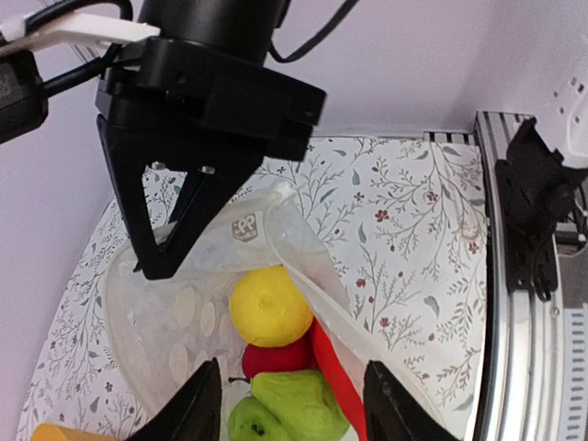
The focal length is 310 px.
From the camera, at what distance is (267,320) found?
0.249 metres

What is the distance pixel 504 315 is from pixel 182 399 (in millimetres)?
353

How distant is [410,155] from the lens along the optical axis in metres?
0.446

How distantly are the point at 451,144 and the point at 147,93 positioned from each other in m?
0.460

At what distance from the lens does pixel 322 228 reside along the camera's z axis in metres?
0.423

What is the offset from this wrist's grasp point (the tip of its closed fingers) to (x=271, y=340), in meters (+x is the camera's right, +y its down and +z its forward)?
(-0.017, 0.053, 0.158)

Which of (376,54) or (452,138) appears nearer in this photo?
(376,54)

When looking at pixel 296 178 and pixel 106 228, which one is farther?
pixel 106 228

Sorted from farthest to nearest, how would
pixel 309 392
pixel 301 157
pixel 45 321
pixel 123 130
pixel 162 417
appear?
pixel 45 321, pixel 309 392, pixel 301 157, pixel 123 130, pixel 162 417

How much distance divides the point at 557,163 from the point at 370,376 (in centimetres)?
26.5

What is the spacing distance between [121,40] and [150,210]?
20.51 inches

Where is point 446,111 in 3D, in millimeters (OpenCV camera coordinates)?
(268, -181, 475)

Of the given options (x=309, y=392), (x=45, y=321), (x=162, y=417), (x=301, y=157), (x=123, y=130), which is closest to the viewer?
(x=162, y=417)

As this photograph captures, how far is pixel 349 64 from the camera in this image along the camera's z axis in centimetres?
45.5

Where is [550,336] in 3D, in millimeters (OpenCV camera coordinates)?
(292, 135, 251)

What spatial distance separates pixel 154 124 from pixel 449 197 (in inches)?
15.49

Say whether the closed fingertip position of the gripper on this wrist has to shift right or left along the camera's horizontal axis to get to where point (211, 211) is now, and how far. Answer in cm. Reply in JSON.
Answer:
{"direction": "left", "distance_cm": 3.6}

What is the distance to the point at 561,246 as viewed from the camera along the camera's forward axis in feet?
0.983

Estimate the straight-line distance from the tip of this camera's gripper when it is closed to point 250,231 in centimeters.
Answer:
11.1

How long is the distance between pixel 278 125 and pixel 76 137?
2.109 ft

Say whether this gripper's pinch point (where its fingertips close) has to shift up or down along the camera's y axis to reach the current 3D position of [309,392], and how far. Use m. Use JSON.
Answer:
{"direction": "down", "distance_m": 0.087}

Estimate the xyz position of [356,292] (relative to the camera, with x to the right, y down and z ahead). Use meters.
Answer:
(0.078, 0.090, 0.360)

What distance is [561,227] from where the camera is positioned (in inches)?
12.21

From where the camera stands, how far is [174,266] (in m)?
0.142

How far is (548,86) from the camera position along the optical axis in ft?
1.178

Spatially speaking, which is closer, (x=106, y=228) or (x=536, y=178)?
(x=536, y=178)

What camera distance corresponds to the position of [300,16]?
0.398 m
